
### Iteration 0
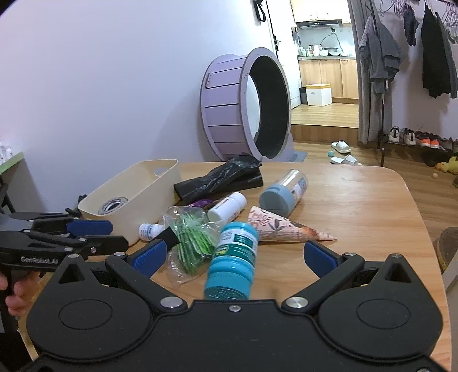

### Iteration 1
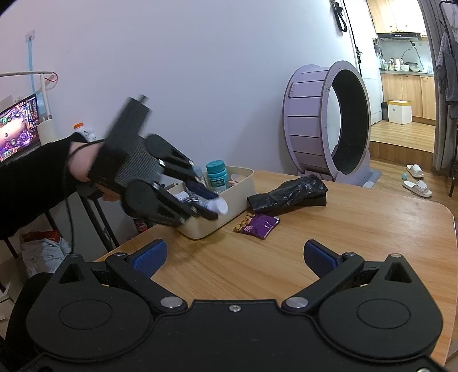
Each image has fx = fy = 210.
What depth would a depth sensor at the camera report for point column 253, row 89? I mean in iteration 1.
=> About 1.142 m.
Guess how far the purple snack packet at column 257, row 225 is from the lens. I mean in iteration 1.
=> It's 0.376 m away.
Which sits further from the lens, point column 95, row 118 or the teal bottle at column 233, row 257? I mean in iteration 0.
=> That's point column 95, row 118.
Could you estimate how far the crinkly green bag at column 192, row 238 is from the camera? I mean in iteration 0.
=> Somewhere near 0.252 m.
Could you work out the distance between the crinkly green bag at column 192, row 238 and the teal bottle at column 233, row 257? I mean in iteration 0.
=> Best guess: 0.075 m.
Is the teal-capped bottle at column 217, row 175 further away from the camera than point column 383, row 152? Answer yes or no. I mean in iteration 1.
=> no
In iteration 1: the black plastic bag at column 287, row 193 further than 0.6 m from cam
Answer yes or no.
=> no
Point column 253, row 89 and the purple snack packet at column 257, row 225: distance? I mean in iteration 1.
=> Looks like 1.002 m.
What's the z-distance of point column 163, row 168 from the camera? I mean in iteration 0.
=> I'd estimate 0.428 m.
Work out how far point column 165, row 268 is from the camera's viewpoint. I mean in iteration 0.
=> It's 0.253 m away.
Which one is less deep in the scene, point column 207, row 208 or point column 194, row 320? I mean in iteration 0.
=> Point column 194, row 320 is the nearer one.
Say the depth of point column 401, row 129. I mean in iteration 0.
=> 1.313 m or so.
